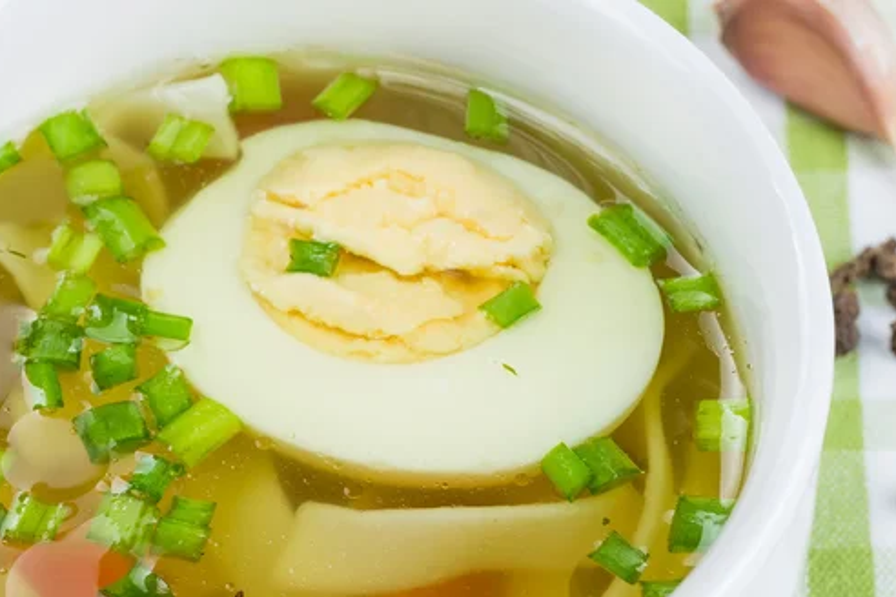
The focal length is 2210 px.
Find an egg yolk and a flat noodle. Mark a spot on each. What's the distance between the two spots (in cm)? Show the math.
Egg yolk: at (390, 250), depth ≈ 23.7 cm
Flat noodle: at (443, 541), depth ≈ 22.5 cm
Difference across the image ≈ 3.1 cm
Depth difference = 23.7 − 22.5 = 1.2 cm
Total distance = √(difference across the image² + depth difference²) = √(3.1² + 1.2²) = 3.3 cm
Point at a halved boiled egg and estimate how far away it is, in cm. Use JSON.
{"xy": [405, 303], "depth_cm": 23.3}
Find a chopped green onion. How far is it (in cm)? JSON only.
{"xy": [632, 233], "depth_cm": 24.1}
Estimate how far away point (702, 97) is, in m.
0.217
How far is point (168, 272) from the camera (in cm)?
23.8
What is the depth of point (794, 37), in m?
0.296
